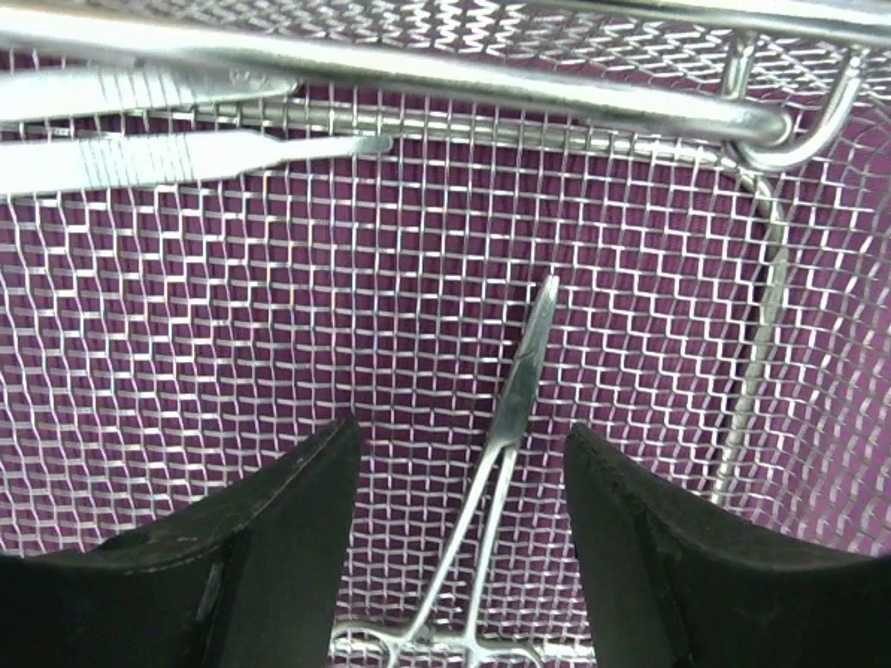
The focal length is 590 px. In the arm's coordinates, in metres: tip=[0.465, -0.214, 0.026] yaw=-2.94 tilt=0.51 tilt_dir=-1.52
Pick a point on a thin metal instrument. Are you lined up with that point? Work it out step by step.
Thin metal instrument: at (70, 164)
Spot straight below the gripper: (458, 425)
Error right in the picture ~ -0.082 m
Error up in the picture ~ 0.067 m
Picture right, in the arm's axes = (cos(yaw), sin(yaw)) = (cos(-2.94), sin(-2.94)) = (-0.980, -0.200)
Picture up, in the arm's axes = (-sin(yaw), cos(yaw)) = (0.200, -0.980)
Move = error right * picture right + error up * picture up = -0.082 * (-0.980, -0.200) + 0.067 * (0.200, -0.980) = (0.094, -0.049) m
New position = tip + move = (0.465, -0.214) + (0.094, -0.049) = (0.559, -0.263) m
Length of the move = sqrt(0.094**2 + (-0.049)**2) = 0.106 m
Lined up (within 0.02 m)? 0.106 >= 0.02, so no
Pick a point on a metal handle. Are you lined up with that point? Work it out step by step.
Metal handle: at (84, 33)
Spot straight below the gripper: (458, 425)
Error right in the picture ~ -0.044 m
Error up in the picture ~ 0.081 m
Picture right, in the arm's axes = (cos(yaw), sin(yaw)) = (cos(-2.94), sin(-2.94)) = (-0.980, -0.200)
Picture up, in the arm's axes = (-sin(yaw), cos(yaw)) = (0.200, -0.980)
Move = error right * picture right + error up * picture up = -0.044 * (-0.980, -0.200) + 0.081 * (0.200, -0.980) = (0.059, -0.071) m
New position = tip + move = (0.465, -0.214) + (0.059, -0.071) = (0.524, -0.285) m
Length of the move = sqrt(0.059**2 + (-0.071)**2) = 0.092 m
Lined up (within 0.02 m)? 0.092 >= 0.02, so no
